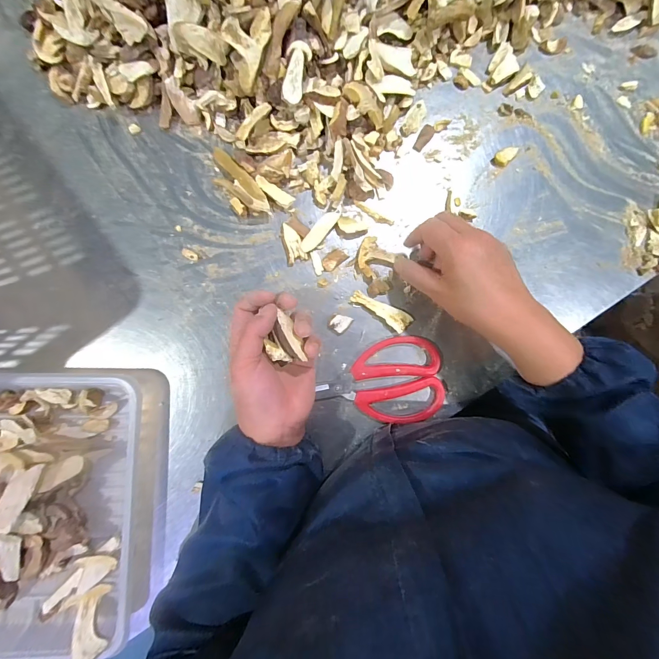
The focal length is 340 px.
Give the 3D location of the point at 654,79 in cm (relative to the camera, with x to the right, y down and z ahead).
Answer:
(41.0, -31.5, 40.2)

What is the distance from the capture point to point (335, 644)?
16.4 cm

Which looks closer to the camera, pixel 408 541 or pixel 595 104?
pixel 408 541

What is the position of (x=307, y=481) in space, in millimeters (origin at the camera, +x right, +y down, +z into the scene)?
(-21, 146, 327)

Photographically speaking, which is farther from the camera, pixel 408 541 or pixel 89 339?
pixel 89 339

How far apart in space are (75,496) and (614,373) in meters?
0.505

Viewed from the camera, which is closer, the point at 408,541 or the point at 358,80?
the point at 408,541

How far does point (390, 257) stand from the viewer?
37.7 centimetres

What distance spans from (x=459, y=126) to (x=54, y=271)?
487 millimetres

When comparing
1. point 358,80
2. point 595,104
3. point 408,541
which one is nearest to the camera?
point 408,541

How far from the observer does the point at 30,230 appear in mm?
372

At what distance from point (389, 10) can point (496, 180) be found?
226mm

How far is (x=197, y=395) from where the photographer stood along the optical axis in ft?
1.202

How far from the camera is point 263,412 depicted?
29.3cm

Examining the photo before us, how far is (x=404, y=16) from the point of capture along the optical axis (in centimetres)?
37.7

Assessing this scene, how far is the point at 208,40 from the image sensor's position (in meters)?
0.349

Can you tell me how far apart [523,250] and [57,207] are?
52.8cm

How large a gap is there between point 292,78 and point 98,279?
295 millimetres

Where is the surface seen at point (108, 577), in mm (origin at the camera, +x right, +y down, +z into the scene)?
(-216, 244, 344)

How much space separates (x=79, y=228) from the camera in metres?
0.375

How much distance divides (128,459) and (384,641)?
11.19 inches

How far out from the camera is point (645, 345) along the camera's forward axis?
0.728m

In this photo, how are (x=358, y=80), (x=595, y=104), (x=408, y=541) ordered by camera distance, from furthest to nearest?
(x=595, y=104), (x=358, y=80), (x=408, y=541)
